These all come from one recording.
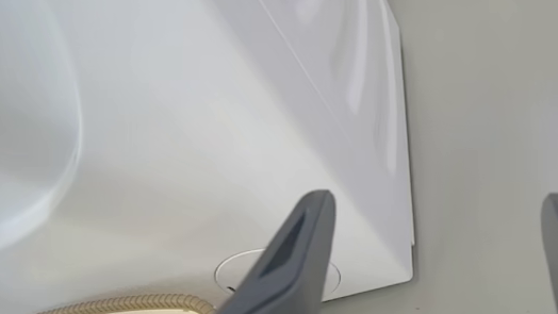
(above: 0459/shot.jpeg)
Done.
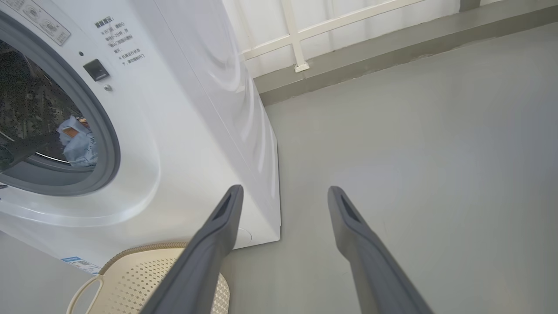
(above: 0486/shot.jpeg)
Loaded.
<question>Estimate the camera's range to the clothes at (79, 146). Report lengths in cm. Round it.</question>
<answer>Maybe 37 cm.</answer>
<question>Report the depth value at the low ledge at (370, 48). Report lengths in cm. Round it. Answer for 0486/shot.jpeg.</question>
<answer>Roughly 89 cm from the viewpoint.</answer>
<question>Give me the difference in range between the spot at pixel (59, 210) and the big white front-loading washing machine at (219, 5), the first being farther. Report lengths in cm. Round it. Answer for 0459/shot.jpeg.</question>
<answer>13 cm, approximately.</answer>
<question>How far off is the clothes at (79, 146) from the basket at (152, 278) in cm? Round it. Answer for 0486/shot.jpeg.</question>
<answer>~33 cm</answer>
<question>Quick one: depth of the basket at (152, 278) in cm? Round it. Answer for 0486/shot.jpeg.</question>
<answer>Looks like 49 cm.</answer>
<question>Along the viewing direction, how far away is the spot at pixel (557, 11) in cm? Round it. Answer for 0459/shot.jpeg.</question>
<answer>Its depth is about 56 cm.</answer>
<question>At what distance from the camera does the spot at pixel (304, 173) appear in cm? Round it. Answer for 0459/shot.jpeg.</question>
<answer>It's about 35 cm away.</answer>
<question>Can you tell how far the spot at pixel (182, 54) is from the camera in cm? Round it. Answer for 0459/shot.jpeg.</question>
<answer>The depth is 29 cm.</answer>
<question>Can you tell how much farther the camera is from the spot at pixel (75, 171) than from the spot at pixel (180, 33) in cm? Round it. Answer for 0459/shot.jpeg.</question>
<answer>The spot at pixel (75, 171) sits 9 cm further back.</answer>
